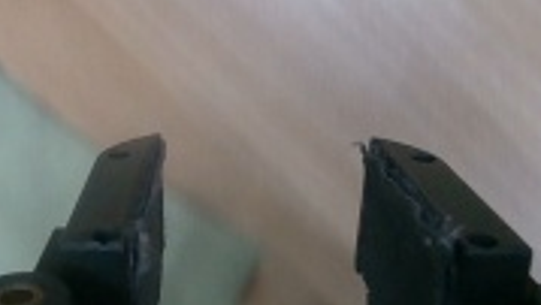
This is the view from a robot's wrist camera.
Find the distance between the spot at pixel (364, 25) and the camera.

Looks like 15.6 centimetres.

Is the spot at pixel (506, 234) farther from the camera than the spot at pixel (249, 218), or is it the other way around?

The spot at pixel (249, 218) is the farther one.

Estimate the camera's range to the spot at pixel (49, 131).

I'd say 14.8 centimetres.

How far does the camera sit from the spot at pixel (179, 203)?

That's 14.7 centimetres.

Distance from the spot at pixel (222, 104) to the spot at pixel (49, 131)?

The distance is about 4.1 centimetres.

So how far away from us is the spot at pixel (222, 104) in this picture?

Somewhere near 15.1 centimetres.

